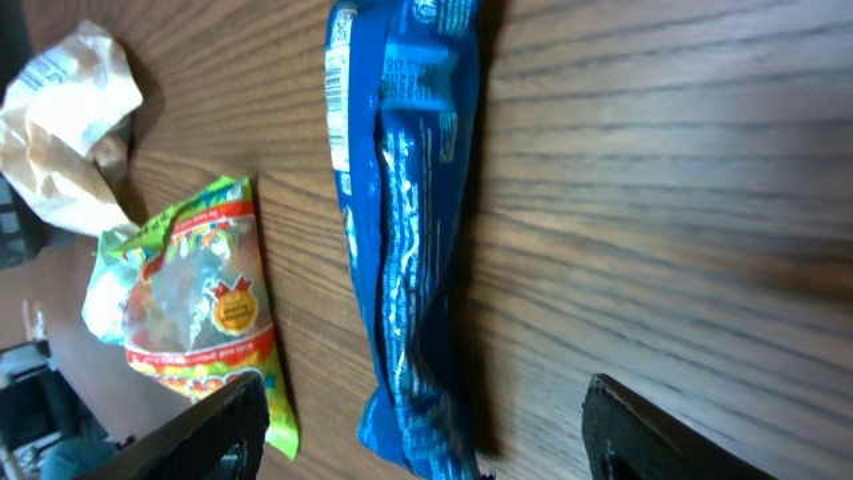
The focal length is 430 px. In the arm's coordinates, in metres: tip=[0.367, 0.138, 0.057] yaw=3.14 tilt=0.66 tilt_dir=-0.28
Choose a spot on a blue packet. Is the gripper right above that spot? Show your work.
Blue packet: pixel (401, 42)
Spot straight below the gripper: (539, 301)
Error right in the image ≈ -0.030 m
Error up in the image ≈ 0.079 m
Image right, in the arm's axes = (cos(yaw), sin(yaw)) = (cos(3.14), sin(3.14)) = (-1.000, 0.002)
Image up, in the arm's axes = (-sin(yaw), cos(yaw)) = (-0.002, -1.000)
Move = error right × image right + error up × image up = -0.030 × (-1.000, 0.002) + 0.079 × (-0.002, -1.000) = (0.030, -0.079) m
New position = tip + move = (0.367, 0.138) + (0.030, -0.079) = (0.397, 0.059) m
Length of the move = √(0.030² + (-0.079)²) = 0.085 m
Lined up (within 0.02 m)? 0.085 ≥ 0.02, so no
